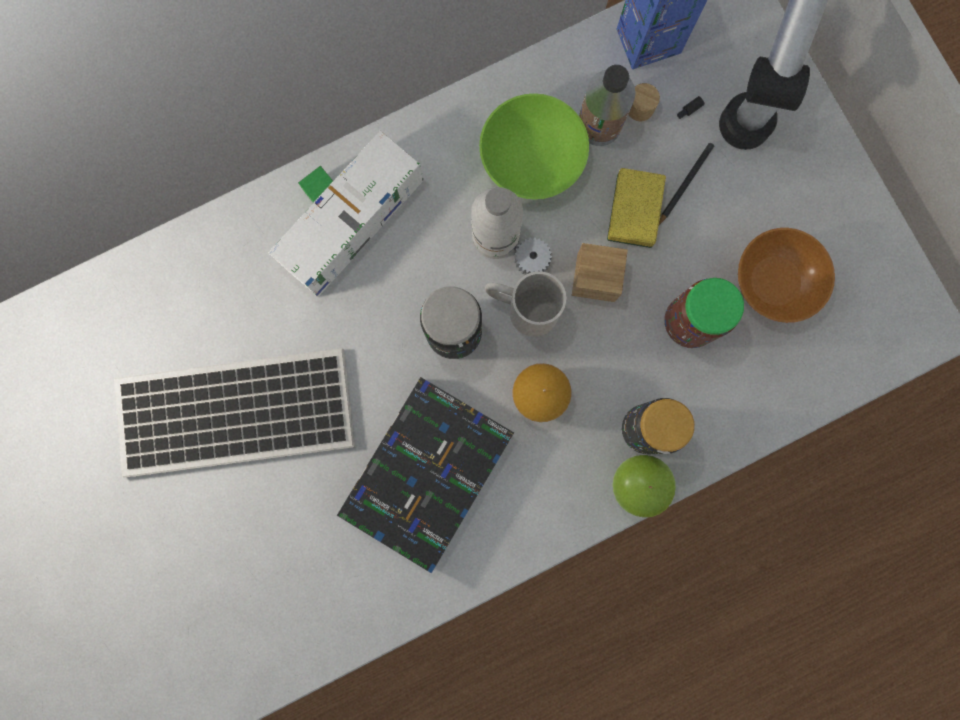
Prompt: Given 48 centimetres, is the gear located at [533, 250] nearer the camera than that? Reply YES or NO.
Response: NO

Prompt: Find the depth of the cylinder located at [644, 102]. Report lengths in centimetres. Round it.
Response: I'd estimate 113 centimetres.

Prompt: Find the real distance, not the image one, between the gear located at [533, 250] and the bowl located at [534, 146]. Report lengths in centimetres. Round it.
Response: 15 centimetres

